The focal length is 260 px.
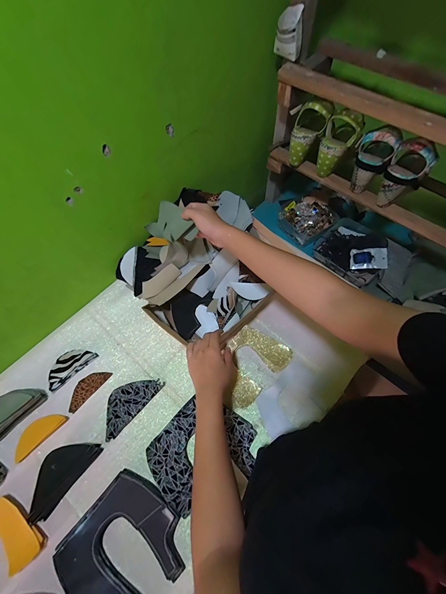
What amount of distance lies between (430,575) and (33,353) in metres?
0.75

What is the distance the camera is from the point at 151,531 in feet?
1.50

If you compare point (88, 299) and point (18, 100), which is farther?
point (88, 299)

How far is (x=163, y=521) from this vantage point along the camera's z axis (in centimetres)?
46.3

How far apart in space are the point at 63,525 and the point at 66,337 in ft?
1.23

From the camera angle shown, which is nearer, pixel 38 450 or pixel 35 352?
pixel 38 450

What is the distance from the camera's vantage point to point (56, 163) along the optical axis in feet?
1.41

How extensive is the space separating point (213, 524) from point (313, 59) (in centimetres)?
100.2

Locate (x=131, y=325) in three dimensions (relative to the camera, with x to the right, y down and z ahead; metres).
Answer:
(-0.233, 0.072, 0.654)

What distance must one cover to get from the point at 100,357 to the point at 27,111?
1.577ft

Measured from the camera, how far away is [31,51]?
1.089ft

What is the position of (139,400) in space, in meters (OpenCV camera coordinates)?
(-0.182, 0.228, 0.563)

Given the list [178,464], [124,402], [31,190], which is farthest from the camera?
[124,402]

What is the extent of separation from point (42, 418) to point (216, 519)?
0.46m

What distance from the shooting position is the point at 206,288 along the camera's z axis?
0.65 metres

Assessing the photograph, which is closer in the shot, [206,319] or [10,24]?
[10,24]

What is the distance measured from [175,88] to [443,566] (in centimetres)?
70.0

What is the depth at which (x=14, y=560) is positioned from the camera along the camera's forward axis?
1.459ft

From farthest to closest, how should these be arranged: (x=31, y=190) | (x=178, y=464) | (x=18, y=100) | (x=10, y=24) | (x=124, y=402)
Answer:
(x=124, y=402) → (x=178, y=464) → (x=31, y=190) → (x=18, y=100) → (x=10, y=24)

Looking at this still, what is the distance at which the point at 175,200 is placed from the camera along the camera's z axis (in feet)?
2.18

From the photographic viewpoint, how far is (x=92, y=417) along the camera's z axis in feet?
1.81

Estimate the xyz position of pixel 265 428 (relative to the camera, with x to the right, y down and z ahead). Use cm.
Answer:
(8.9, 27.8, 54.4)

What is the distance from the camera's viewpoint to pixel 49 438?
0.54 metres
